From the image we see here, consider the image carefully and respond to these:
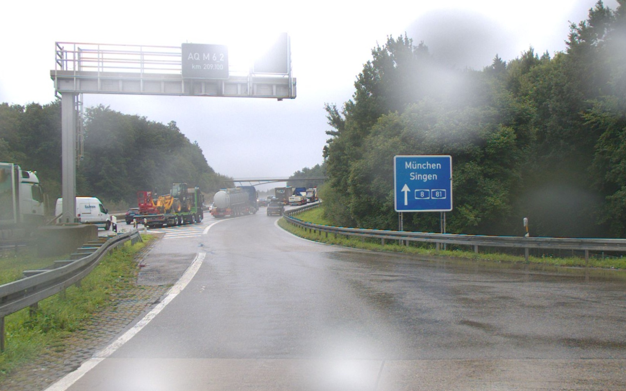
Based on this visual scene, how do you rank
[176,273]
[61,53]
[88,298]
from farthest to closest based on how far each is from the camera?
[61,53] → [176,273] → [88,298]

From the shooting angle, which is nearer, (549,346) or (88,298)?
(549,346)

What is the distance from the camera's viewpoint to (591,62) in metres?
40.2

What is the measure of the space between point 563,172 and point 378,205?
511 inches

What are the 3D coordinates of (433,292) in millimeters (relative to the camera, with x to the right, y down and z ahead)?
(2274, 1740, 12372)

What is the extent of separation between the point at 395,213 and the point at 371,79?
14.1 metres

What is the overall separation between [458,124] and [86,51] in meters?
17.3

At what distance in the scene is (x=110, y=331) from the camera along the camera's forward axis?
8.48m

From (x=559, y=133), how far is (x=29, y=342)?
37384mm

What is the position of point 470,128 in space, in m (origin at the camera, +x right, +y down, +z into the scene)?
(7.48, -3.04, 31.27)

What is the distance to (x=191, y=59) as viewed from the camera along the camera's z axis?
82.5 feet

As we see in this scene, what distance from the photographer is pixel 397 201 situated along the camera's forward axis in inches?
1099

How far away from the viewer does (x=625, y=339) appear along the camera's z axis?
7840mm

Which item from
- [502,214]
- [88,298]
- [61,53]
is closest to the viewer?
[88,298]

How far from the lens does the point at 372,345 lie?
24.6 feet

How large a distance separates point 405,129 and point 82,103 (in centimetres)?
1543

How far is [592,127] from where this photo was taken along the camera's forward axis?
128 ft

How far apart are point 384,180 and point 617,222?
44.3ft

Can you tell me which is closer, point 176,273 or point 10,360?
point 10,360

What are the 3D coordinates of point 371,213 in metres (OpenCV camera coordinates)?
(3.32, 0.98, 37.15)

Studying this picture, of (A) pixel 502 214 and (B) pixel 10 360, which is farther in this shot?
(A) pixel 502 214

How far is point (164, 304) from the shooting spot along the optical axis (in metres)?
10.8

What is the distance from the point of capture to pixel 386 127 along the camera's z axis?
114 ft
